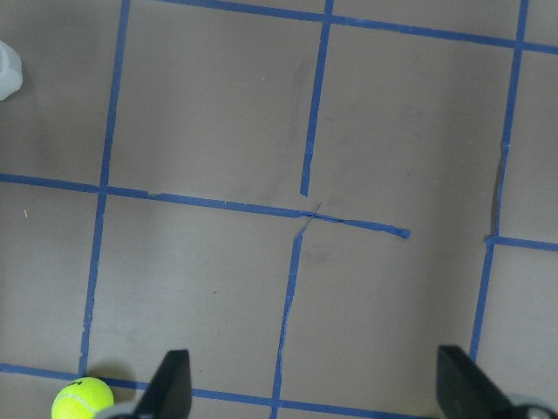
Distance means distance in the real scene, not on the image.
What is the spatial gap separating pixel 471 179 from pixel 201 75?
0.351 metres

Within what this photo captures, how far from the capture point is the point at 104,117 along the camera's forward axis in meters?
0.488

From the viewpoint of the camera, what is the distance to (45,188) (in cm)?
49.0

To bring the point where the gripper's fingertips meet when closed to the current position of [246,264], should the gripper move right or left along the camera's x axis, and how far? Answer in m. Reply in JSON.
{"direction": "left", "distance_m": 0.053}

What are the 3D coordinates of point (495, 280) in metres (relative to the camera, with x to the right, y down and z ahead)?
(0.266, 0.086, 0.498)

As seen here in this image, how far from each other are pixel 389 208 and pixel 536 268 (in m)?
0.198

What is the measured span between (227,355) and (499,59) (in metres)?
0.491

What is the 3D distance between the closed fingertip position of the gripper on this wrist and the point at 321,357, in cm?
36.1

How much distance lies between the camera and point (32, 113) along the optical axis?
0.488m

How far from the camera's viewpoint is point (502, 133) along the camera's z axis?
0.494m

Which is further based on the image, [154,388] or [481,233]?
[481,233]

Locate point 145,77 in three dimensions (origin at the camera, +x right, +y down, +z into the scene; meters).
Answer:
(-0.163, -0.161, 0.488)

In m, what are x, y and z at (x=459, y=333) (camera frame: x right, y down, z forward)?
(0.222, 0.152, 0.499)

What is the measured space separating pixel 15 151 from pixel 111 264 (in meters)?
0.180

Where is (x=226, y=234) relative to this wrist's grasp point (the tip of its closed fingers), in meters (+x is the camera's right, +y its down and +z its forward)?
(-0.078, -0.029, 0.333)

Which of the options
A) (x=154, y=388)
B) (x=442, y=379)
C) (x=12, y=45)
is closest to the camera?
(x=154, y=388)

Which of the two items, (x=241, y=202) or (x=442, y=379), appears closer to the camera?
(x=442, y=379)

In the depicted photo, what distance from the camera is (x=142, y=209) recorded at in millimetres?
492

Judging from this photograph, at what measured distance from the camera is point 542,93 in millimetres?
493

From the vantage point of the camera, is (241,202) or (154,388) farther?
(241,202)

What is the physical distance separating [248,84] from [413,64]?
20.2 centimetres

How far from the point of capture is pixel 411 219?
0.495 metres

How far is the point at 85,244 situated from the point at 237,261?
0.186 meters

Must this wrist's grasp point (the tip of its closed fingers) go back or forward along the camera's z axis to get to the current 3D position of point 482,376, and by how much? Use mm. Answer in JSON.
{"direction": "back", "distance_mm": 39}

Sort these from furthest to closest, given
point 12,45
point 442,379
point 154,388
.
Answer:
point 12,45 > point 442,379 > point 154,388

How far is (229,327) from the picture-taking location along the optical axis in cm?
49.6

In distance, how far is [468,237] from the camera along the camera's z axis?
0.496m
